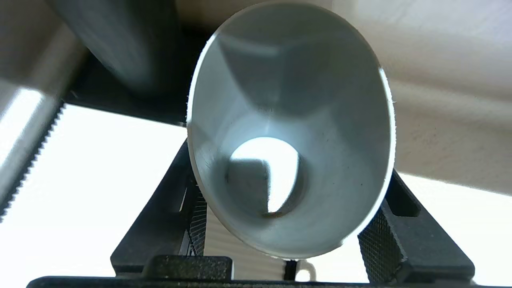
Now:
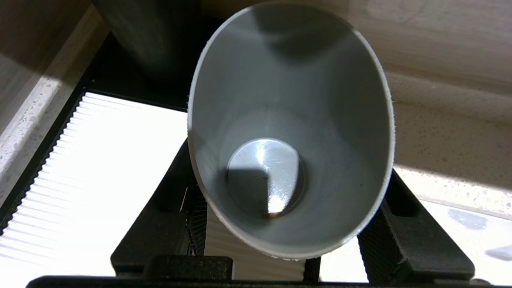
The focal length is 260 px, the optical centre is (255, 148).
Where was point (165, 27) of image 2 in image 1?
[142, 45]
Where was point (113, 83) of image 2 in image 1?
[94, 96]
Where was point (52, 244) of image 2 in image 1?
[35, 260]
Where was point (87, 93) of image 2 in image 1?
[66, 105]
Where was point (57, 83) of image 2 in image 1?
[39, 94]
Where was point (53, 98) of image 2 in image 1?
[35, 110]
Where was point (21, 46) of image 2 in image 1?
out of view
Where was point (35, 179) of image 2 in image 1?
[17, 195]
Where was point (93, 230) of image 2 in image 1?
[77, 245]
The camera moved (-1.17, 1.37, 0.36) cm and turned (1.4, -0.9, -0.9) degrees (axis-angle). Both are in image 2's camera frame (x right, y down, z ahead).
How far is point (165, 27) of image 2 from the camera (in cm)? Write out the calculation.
Same point in image 1: (142, 45)
Lens distortion: small
With the camera's turn undone = (142, 45) rotated by (-1.4, 0.9, 0.9) degrees = (149, 51)
Parallax in y = 51 - 27 = 24 px
Pixels from centre = 51 - 148 = -97 px
Depth = (focal length * move down - pixels from centre * move ahead) / parallax = (260 * 1.37 - (-97) * 0.36) / 24 = (356.2 - (-34.92)) / 24 = 391.12 / 24 = 16.3 cm
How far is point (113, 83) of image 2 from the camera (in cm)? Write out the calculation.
Same point in image 1: (94, 96)
Lens distortion: small
With the camera's turn undone = (94, 96) rotated by (-1.4, 0.9, 0.9) degrees = (101, 101)
Parallax in y = 101 - 83 = 18 px
Pixels from centre = 101 - 148 = -47 px
Depth = (focal length * move down - pixels from centre * move ahead) / parallax = (260 * 1.37 - (-47) * 0.36) / 18 = (356.2 - (-16.92)) / 18 = 373.12 / 18 = 20.7 cm
